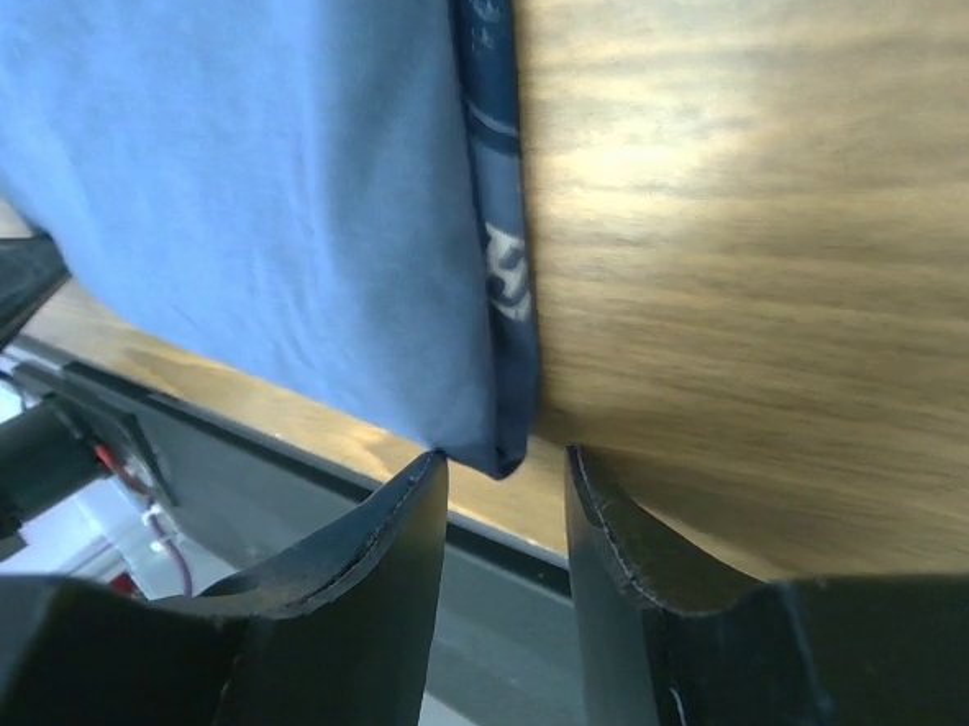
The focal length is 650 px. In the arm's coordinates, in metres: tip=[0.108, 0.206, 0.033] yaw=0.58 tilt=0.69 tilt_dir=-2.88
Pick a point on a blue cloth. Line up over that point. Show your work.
Blue cloth: pixel (246, 161)
Where the gripper would land: (505, 463)
Error right in the picture ~ -0.058 m
Error up in the picture ~ 0.061 m
Picture right, in the arm's axes = (cos(yaw), sin(yaw)) = (cos(0.58), sin(0.58)) = (0.836, 0.548)
Picture up, in the arm's axes = (-sin(yaw), cos(yaw)) = (-0.548, 0.836)
Move = error right * picture right + error up * picture up = -0.058 * (0.836, 0.548) + 0.061 * (-0.548, 0.836) = (-0.082, 0.019) m
Target = tip + move = (0.108, 0.206) + (-0.082, 0.019) = (0.026, 0.225) m
Length of the move = sqrt((-0.082)**2 + 0.019**2) = 0.084 m
Lined up to begin with (within 0.02 m)? 0.084 >= 0.02, so no
